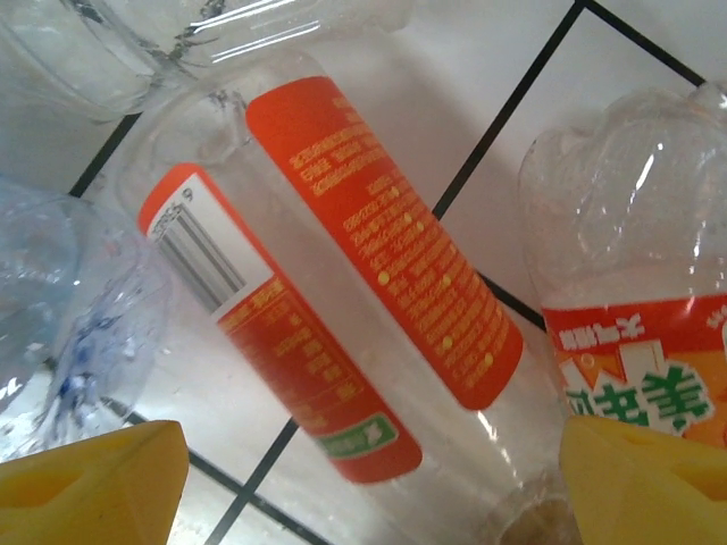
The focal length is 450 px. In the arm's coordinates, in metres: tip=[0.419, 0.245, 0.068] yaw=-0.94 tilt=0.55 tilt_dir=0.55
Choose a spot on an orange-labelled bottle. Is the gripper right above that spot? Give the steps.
Orange-labelled bottle: pixel (341, 318)
Where the gripper would land: (373, 442)
Gap right in the image ≈ -0.006 m
Gap up in the image ≈ 0.026 m
Image right, in the arm's axes = (cos(yaw), sin(yaw)) = (cos(-0.94), sin(-0.94)) = (0.590, -0.808)
Image up, in the arm's axes = (-sin(yaw), cos(yaw)) = (0.808, 0.590)
Move = gap right × image right + gap up × image up = -0.006 × (0.590, -0.808) + 0.026 × (0.808, 0.590) = (0.017, 0.020) m
Goal = tip + move = (0.419, 0.245) + (0.017, 0.020) = (0.436, 0.265) m
Distance to move = √(0.017² + 0.020²) = 0.026 m
Lined up (within 0.02 m)? 0.026 ≥ 0.02, so no
